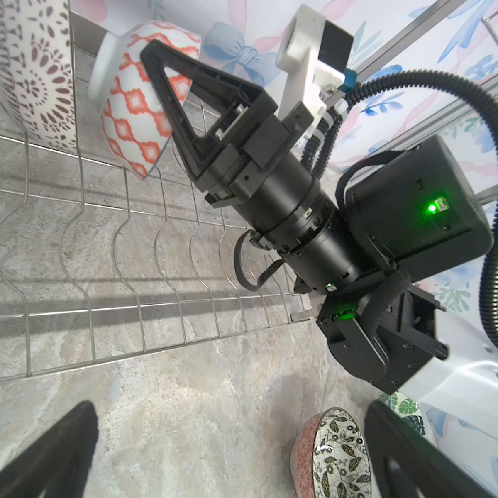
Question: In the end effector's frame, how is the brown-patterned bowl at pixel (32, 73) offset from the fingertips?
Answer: left 11.7cm, up 10.4cm and forward 13.3cm

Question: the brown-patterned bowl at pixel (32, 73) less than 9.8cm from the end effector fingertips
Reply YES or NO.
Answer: NO

